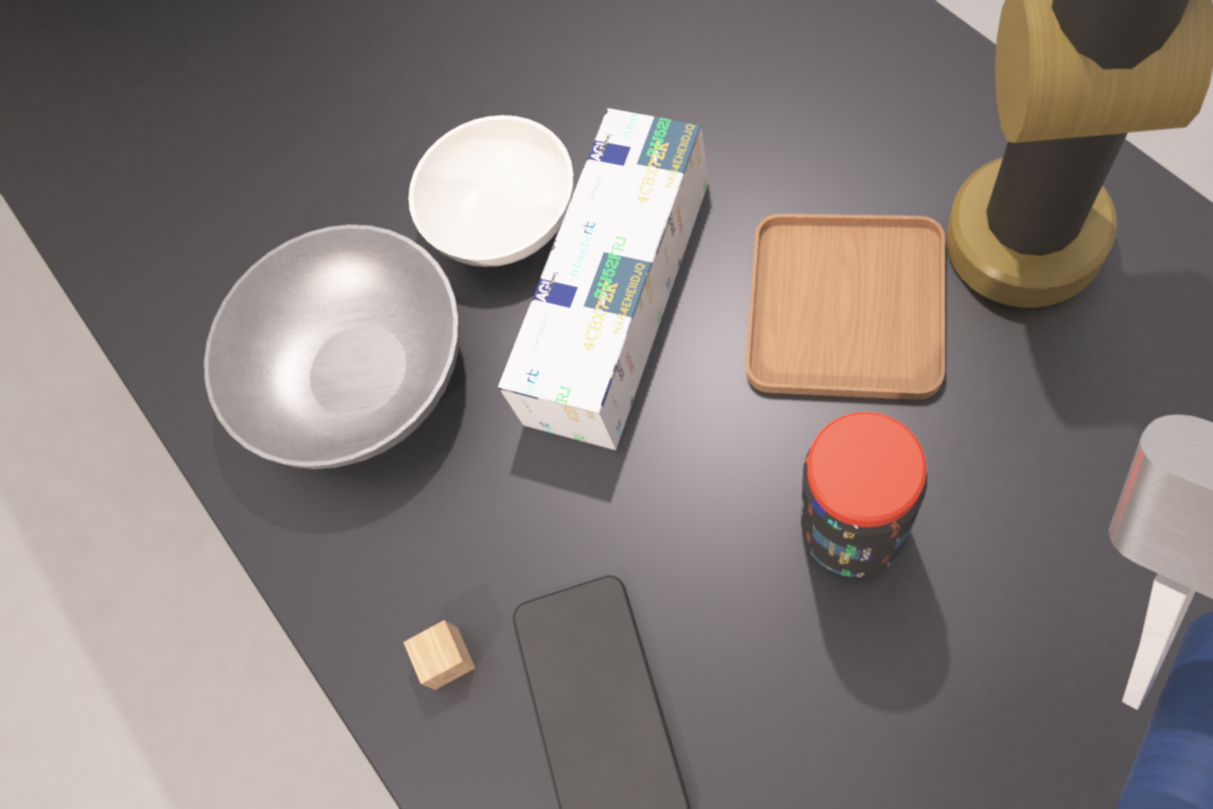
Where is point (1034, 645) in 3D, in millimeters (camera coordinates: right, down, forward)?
(255, 144, 626)

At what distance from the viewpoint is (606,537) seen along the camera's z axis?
2.274ft

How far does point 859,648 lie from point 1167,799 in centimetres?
24.5

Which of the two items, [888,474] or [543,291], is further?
[543,291]

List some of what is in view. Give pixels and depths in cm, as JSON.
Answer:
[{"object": "tray", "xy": [847, 306], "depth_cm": 72.4}, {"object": "bowl", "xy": [333, 347], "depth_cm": 77.7}]

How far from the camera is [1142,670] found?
433 millimetres

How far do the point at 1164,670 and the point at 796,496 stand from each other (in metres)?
0.233

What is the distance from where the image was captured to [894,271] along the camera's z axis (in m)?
0.728

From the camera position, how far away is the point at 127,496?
1.637 m

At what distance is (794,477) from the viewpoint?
68.8cm

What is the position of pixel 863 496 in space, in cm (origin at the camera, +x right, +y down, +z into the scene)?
(13.4, 4.8, 54.7)

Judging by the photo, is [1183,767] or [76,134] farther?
[76,134]

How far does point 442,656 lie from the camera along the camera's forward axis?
0.652 meters

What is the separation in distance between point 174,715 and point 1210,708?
1.406 m

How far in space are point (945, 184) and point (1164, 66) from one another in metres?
0.239

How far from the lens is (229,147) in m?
0.869

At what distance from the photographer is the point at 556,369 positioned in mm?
666

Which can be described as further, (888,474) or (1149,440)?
(888,474)
